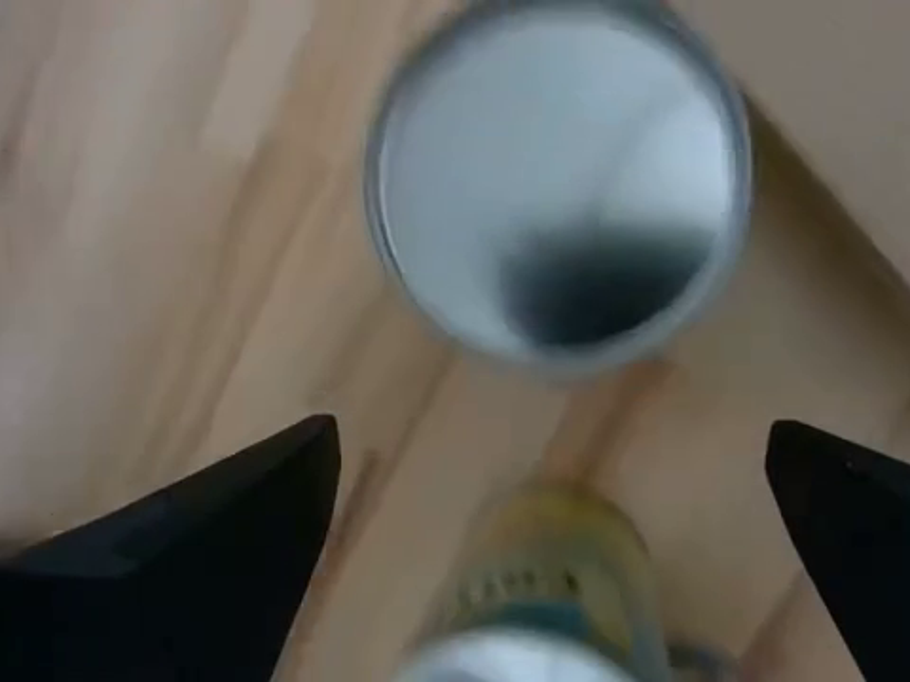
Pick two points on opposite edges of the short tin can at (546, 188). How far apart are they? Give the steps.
Actual size: about 6.7 cm
Edges: (364, 188), (751, 188)
Apparent size = 751 - 364 = 387 px
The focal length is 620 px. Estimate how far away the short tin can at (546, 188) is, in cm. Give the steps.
Depth = focal length * actual size / apparent size = 620 * 6.7 / 387 = 10.7 cm
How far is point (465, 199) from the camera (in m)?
0.11
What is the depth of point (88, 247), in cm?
21.6
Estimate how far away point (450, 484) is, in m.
0.21
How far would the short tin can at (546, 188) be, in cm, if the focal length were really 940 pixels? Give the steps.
Depth = focal length * actual size / apparent size = 940 * 6.7 / 387 = 16.3 cm
